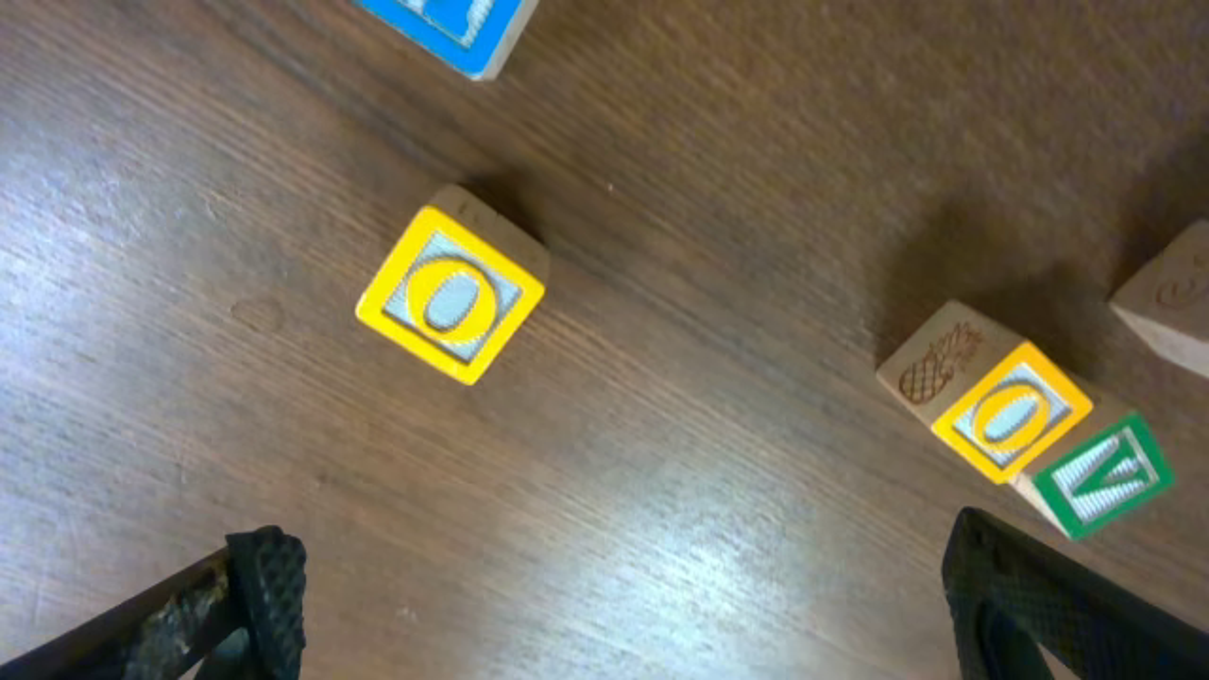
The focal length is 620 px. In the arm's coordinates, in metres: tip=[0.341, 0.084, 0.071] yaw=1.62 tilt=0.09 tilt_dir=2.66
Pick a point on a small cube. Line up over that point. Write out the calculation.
Small cube: pixel (1102, 471)
Spot straight below the gripper: (588, 355)
Offset right in the image ≈ 0.134 m
Offset up in the image ≈ -0.023 m
Image right, in the arm's axes = (cos(yaw), sin(yaw)) = (cos(1.62), sin(1.62)) = (-0.049, 0.999)
Image up, in the arm's axes = (-sin(yaw), cos(yaw)) = (-0.999, -0.049)
Move = offset right × image right + offset up × image up = 0.134 × (-0.049, 0.999) + (-0.023) × (-0.999, -0.049) = (0.016, 0.135) m
Target = tip + move = (0.341, 0.084) + (0.016, 0.135) = (0.357, 0.219) m
Distance to move = √(0.016² + 0.135²) = 0.136 m
Lined up already (within 0.02 m)? 0.136 ≥ 0.02, so no
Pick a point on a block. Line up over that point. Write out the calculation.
Block: pixel (456, 291)
Spot straight below the gripper: (588, 355)
Offset right in the image ≈ -0.029 m
Offset up in the image ≈ 0.028 m
Image right, in the arm's axes = (cos(yaw), sin(yaw)) = (cos(1.62), sin(1.62)) = (-0.049, 0.999)
Image up, in the arm's axes = (-sin(yaw), cos(yaw)) = (-0.999, -0.049)
Move = offset right × image right + offset up × image up = -0.029 × (-0.049, 0.999) + 0.028 × (-0.999, -0.049) = (-0.027, -0.030) m
Target = tip + move = (0.341, 0.084) + (-0.027, -0.030) = (0.314, 0.054) m
Distance to move = √((-0.027)² + (-0.030)²) = 0.040 m
Lined up already (within 0.02 m)? 0.040 ≥ 0.02, so no
